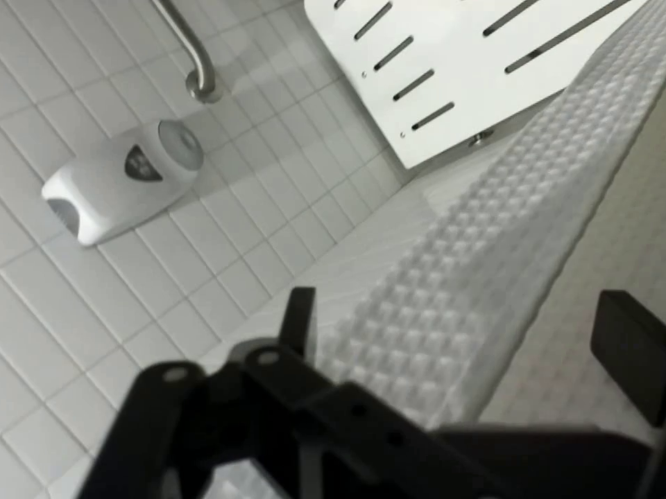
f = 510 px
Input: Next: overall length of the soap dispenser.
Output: about 275 mm
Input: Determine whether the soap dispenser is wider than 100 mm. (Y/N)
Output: Y
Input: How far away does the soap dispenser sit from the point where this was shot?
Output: about 866 mm
